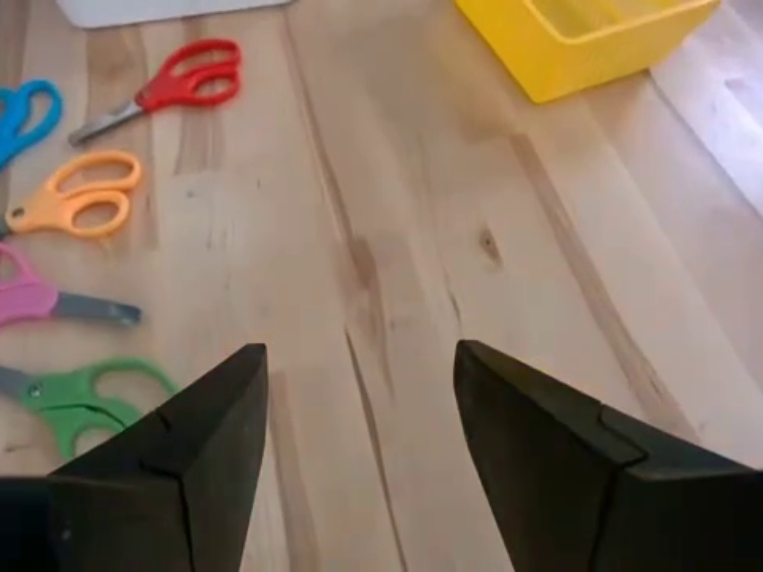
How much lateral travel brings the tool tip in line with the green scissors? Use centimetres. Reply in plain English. Close to 13.3 centimetres to the left.
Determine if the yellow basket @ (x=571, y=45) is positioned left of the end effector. Nope.
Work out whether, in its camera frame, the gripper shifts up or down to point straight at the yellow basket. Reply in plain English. Nudge it up.
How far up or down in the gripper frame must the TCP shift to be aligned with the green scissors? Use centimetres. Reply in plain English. Approximately 7.8 centimetres down.
